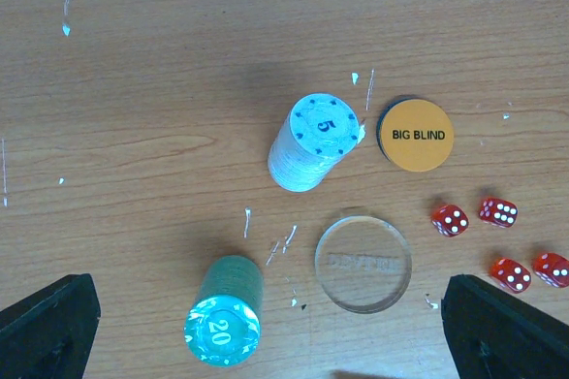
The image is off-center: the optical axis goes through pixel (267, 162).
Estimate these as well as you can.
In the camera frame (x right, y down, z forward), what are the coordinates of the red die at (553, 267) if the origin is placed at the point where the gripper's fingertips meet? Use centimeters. (17.7, 3.1, 13.8)
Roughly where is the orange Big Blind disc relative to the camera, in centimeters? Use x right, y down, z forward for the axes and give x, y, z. (9.9, -1.9, 24.9)
